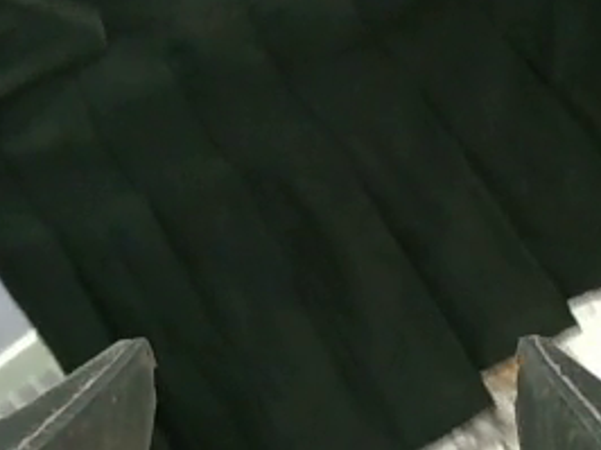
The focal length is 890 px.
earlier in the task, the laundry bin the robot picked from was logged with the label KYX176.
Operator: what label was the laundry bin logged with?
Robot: the laundry bin was logged with the label KYX176.
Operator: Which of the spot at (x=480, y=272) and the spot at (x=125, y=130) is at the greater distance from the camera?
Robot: spot at (x=480, y=272)
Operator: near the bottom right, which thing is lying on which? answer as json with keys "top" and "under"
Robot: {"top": "dark pleated fabric", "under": "pale, blurry surface"}
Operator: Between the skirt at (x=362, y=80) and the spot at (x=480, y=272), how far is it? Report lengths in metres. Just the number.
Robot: 0.122
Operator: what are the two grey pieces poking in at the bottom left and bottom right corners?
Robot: the gripper's fingers
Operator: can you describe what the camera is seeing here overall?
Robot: a big piece of very dark, greenish-black fabric with long pleats or folds fills most of the view, and it could be a skirt. grey gripper fingers show at the bottom corners, with blurry whitish areas beyond the fabric's edges. the picture is pretty dark and soft.
